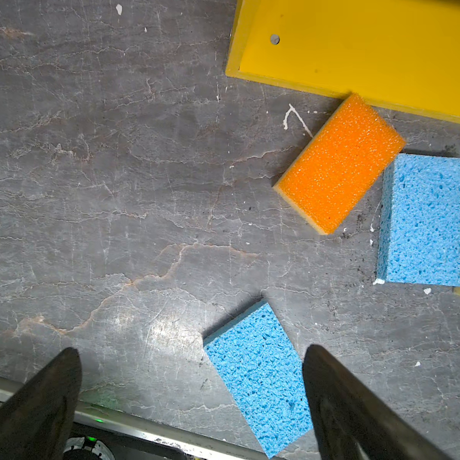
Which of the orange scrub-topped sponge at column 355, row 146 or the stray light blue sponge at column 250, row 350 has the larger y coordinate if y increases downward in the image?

the stray light blue sponge

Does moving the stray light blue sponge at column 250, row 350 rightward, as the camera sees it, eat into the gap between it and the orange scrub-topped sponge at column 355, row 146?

yes

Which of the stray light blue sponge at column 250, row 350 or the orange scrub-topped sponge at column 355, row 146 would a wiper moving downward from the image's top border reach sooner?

the orange scrub-topped sponge

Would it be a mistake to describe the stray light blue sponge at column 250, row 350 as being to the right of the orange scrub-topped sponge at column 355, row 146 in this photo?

yes

